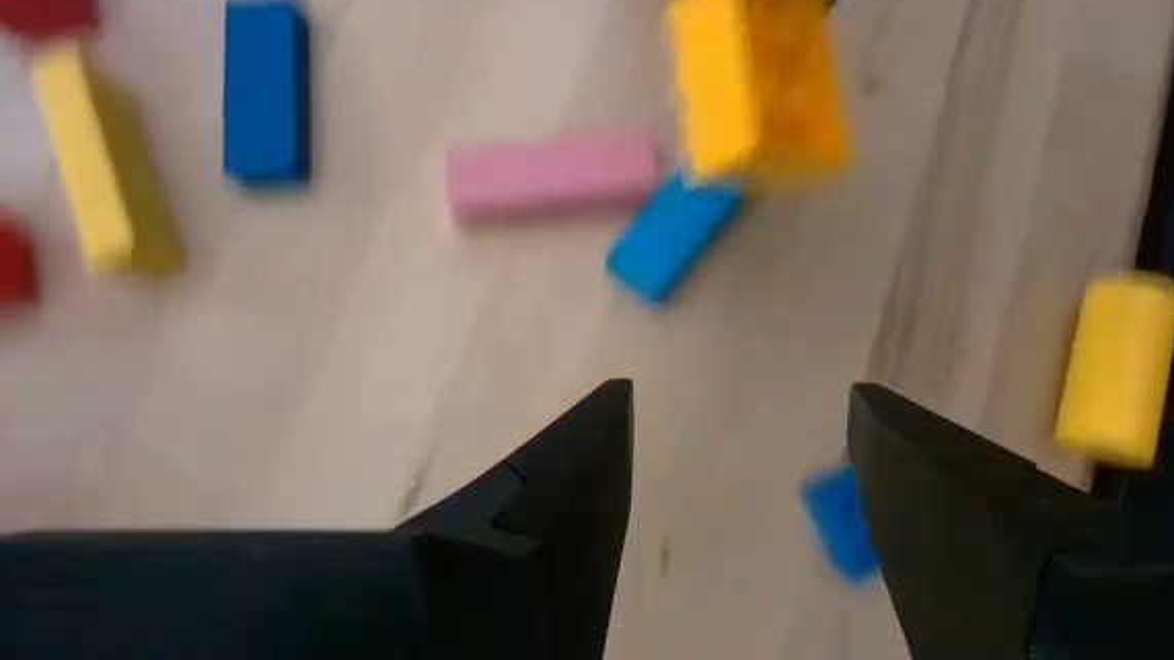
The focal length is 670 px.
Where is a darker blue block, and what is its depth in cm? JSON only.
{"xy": [266, 60], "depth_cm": 23.6}
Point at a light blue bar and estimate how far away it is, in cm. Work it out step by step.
Pixel: (673, 239)
Edge pixels: (642, 205), (705, 255)
Apparent size = sqrt((705 - 642)**2 + (255 - 205)**2) = 80 px
True size ~ 2.9 cm
Depth = focal length * true size / apparent size = 670 * 2.9 / 80 = 24.3 cm
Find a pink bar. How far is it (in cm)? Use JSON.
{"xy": [554, 171], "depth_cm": 23.7}
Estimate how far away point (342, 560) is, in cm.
3.5
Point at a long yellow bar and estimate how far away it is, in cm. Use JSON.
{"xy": [85, 153], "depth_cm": 21.4}
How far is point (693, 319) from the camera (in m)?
0.24
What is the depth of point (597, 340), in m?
0.24
